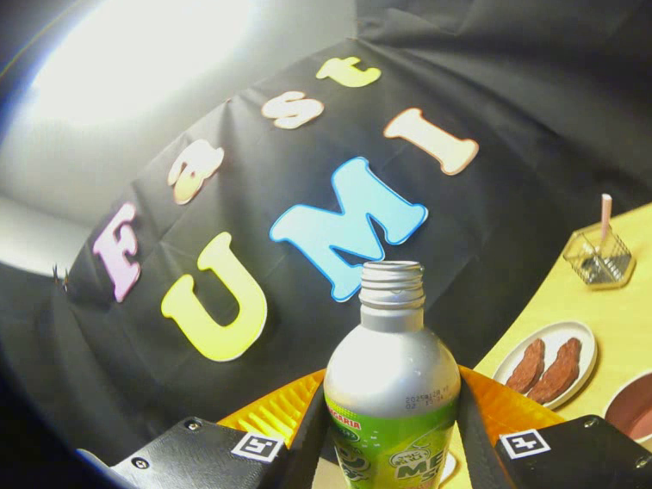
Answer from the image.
Compute the depth of the spot at x=382, y=136 in camera coordinates.
78.0 centimetres

At what distance from the camera does the spot at x=329, y=122 appear?
83.2 centimetres

Give the pixel coordinates of the black cloth wall.
x=524, y=68

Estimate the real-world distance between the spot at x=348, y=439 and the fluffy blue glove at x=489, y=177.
Fluffy blue glove not visible

